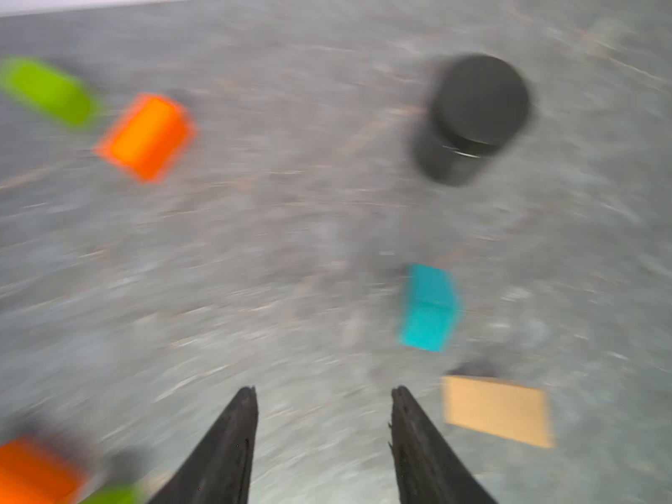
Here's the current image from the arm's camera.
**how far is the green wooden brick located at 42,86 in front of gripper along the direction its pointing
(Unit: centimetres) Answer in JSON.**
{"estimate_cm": 20.4}

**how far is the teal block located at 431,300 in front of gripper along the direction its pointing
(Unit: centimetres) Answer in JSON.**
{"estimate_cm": 9.5}

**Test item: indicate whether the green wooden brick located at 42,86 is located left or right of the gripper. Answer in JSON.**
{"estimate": "left"}

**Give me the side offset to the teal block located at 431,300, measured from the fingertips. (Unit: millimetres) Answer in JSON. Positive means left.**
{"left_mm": -76}

